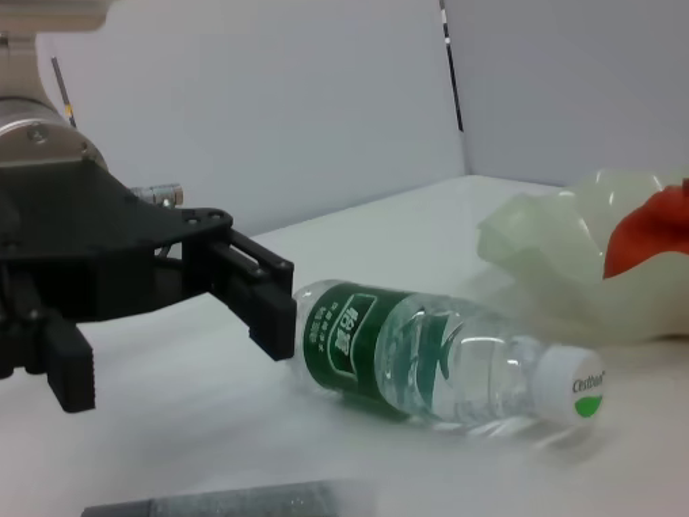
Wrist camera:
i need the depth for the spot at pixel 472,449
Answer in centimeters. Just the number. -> 36.8
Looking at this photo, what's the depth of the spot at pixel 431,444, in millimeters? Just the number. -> 378
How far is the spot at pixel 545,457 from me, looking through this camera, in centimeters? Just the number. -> 35.0
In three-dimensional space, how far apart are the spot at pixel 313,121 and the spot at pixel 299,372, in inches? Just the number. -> 18.8
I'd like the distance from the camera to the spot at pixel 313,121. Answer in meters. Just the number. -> 0.874
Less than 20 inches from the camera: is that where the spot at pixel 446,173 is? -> Nope.
